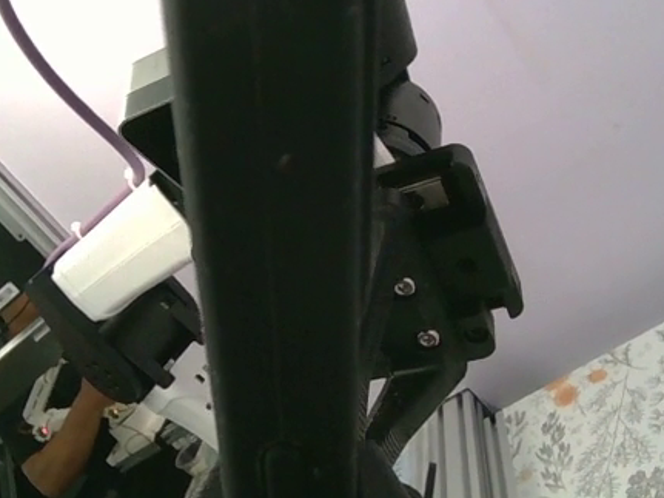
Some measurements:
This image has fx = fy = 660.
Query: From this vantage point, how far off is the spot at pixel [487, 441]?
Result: I'd estimate 761 millimeters.
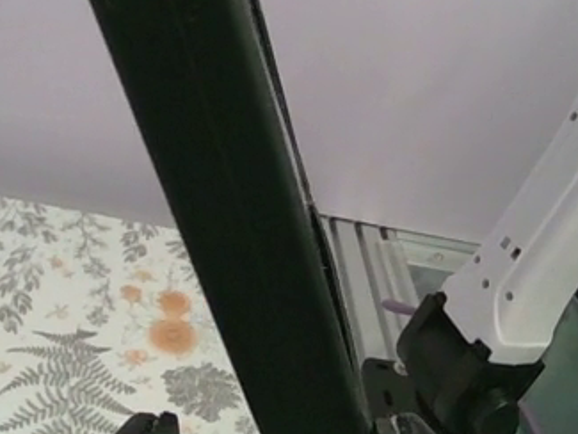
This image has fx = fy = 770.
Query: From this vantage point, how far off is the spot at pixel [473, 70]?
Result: I'd estimate 766 millimeters.
